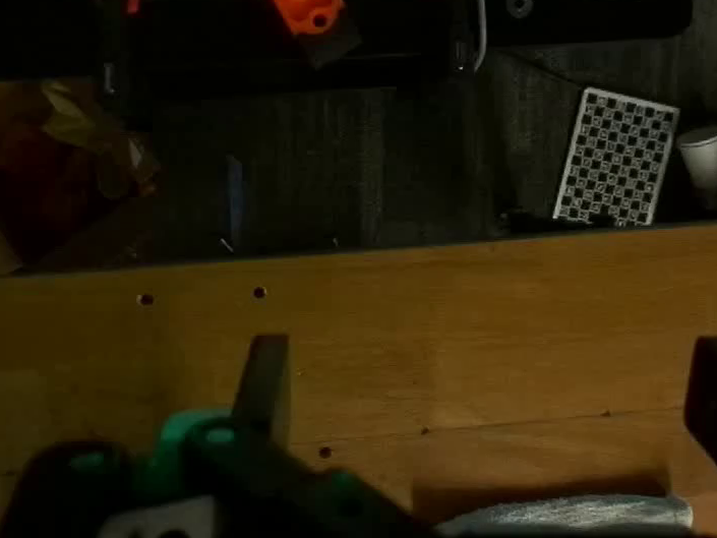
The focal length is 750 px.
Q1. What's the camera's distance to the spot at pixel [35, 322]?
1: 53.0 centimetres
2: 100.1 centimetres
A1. 1

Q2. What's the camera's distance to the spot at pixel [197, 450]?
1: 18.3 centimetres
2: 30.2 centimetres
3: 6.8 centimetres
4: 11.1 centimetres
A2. 4

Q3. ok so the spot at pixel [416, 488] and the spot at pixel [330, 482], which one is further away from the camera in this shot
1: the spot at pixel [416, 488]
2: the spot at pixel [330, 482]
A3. 1

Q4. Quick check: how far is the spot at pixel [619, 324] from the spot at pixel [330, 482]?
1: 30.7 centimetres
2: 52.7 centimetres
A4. 2

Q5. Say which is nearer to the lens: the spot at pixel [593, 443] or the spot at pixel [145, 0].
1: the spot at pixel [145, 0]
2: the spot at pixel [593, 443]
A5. 1

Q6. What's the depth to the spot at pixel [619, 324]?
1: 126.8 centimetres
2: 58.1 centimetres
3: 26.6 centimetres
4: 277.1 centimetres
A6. 2

